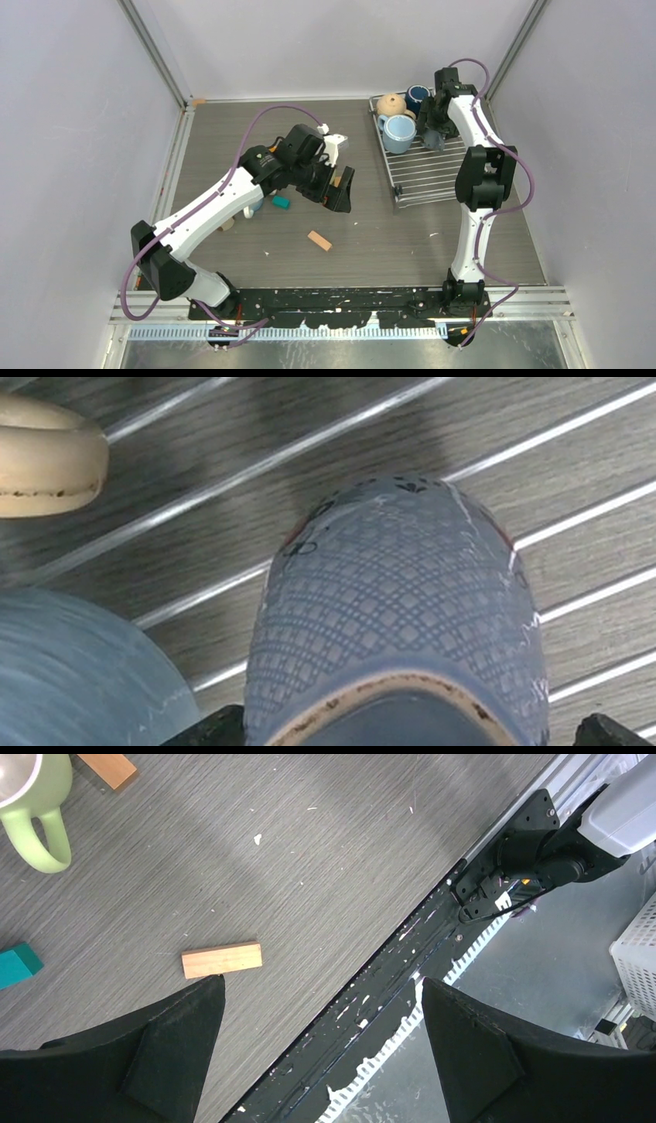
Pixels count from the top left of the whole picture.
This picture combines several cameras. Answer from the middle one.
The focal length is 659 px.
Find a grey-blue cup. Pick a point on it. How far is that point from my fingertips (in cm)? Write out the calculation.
Where the fingertips would meet: pixel (411, 721), depth ≈ 14.9 cm
Grey-blue cup: pixel (397, 710), depth ≈ 10.2 cm
Forward = object depth − fingertip depth = 10.2 − 14.9 = -4.7 cm
Right of the fingertips ≈ -0.1 cm
Down from the fingertips ≈ -0.7 cm
Straight-line distance = √(forward² + right² + down²) = √((-4.7)² + (-0.1)² + (-0.7)²) = 4.8 cm
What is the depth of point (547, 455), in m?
0.211
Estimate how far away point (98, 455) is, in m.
0.134
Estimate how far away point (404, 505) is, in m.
0.134
